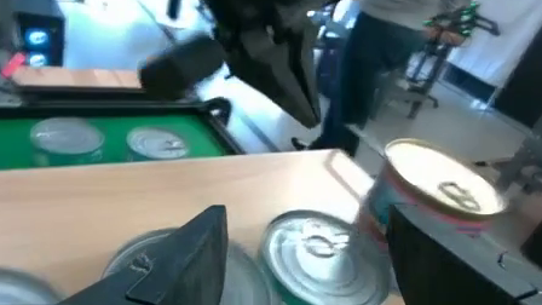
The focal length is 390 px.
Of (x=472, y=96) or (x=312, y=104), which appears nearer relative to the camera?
(x=312, y=104)

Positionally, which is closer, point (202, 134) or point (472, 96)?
point (202, 134)

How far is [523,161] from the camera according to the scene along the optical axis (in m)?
2.768

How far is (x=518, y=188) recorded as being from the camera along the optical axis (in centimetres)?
297.0

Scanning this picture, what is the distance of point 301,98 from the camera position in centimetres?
30.6

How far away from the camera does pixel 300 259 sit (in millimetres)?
237

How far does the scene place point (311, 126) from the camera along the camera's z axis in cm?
32.1

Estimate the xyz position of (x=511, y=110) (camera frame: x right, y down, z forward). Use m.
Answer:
(3.023, -0.525, 4.870)

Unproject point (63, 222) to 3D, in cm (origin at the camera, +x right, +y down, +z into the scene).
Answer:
(-13.0, 4.4, 24.8)

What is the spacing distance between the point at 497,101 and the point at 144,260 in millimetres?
5716

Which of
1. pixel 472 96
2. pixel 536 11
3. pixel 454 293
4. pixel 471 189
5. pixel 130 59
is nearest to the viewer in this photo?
pixel 454 293

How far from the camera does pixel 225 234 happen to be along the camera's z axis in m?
0.098

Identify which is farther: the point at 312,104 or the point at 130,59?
the point at 130,59

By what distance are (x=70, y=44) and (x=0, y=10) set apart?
159.7 cm

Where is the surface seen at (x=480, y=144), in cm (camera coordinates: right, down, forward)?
(206.1, -7.8, 380.9)

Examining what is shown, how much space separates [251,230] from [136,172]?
0.101m

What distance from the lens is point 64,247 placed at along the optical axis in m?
0.232

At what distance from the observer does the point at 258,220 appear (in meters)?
0.303

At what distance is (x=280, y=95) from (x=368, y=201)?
0.103 meters

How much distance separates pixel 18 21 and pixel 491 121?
475.9 centimetres

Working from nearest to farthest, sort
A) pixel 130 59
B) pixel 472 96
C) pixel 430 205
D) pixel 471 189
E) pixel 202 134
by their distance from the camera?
pixel 430 205, pixel 471 189, pixel 202 134, pixel 130 59, pixel 472 96

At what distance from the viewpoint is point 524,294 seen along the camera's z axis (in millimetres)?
60

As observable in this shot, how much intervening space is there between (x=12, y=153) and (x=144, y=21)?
146.16 inches
